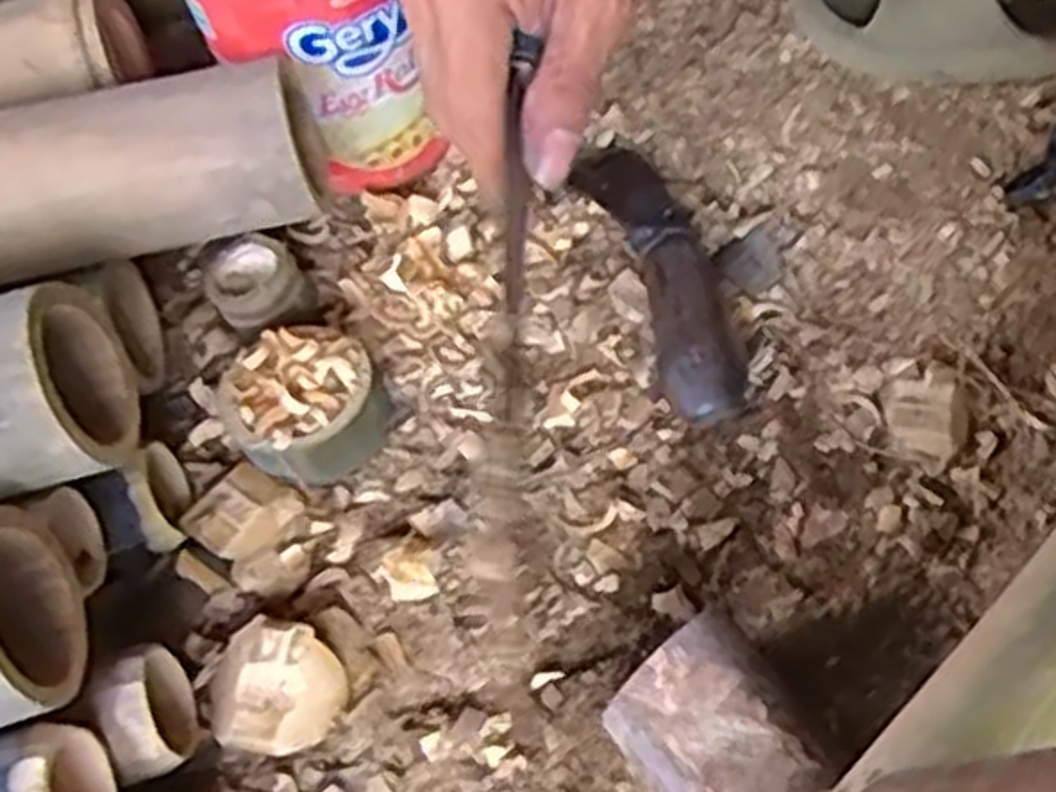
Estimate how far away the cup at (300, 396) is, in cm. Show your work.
Opposite edges: (208, 408), (392, 408)
True span ≈ 9.5 cm
Span in the image = 392 − 208 = 184 px
Focal length ≈ 1170 px
Depth = focal length × true span / span in the image = 1170 × 9.5 / 184 = 60.4 cm
